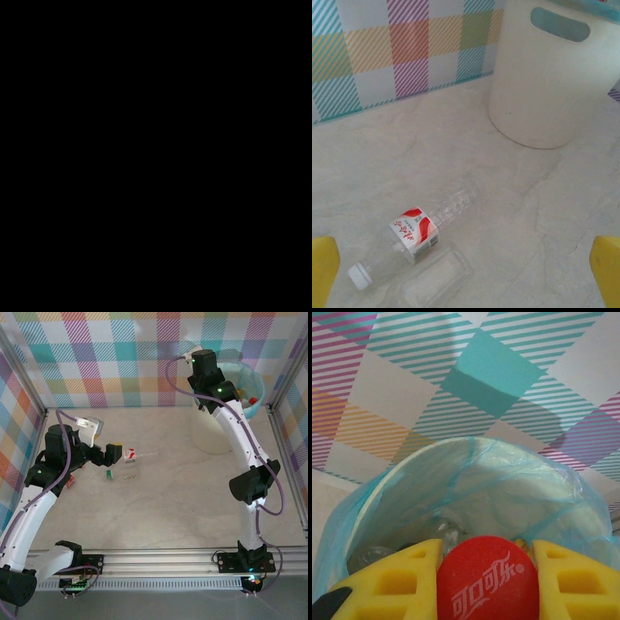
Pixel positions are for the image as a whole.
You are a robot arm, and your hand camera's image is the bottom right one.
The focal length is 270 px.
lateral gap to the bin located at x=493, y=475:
0.9 cm right
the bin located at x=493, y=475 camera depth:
28.7 cm
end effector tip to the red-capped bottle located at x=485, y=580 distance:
2.2 cm
